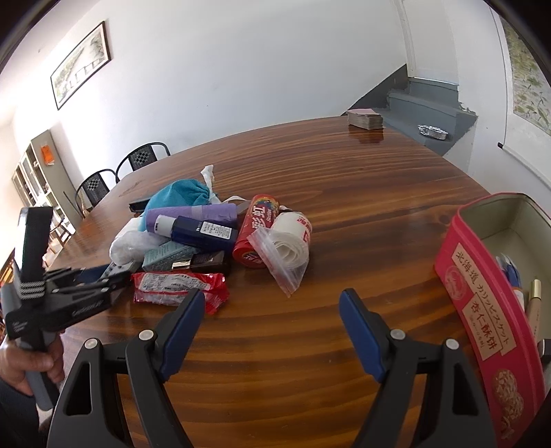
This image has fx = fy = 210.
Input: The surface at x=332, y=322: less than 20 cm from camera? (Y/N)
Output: Y
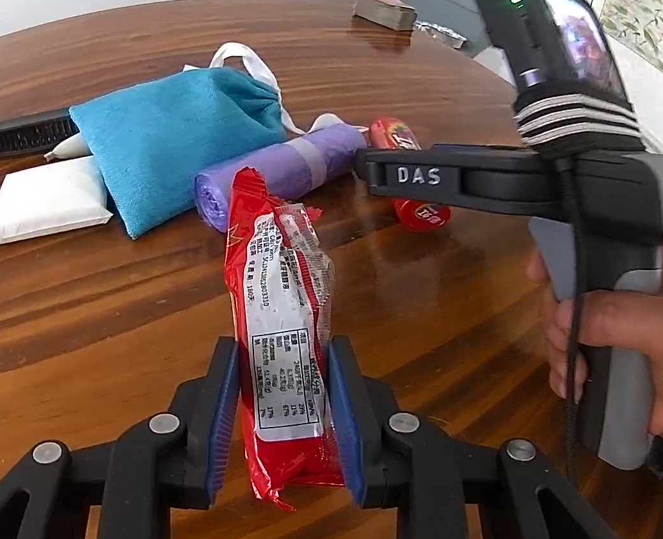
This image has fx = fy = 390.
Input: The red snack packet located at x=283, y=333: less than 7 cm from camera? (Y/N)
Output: N
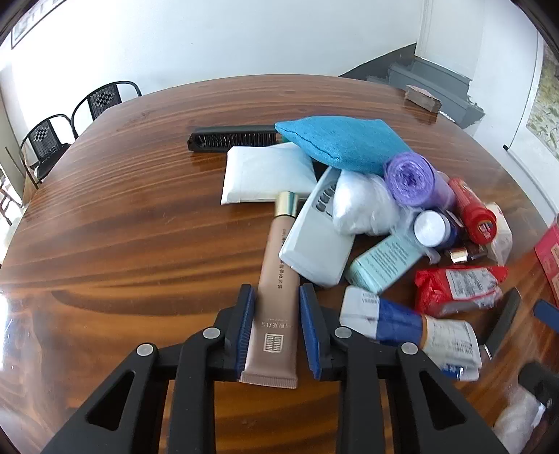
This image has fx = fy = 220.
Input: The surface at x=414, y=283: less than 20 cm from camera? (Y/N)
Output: Y
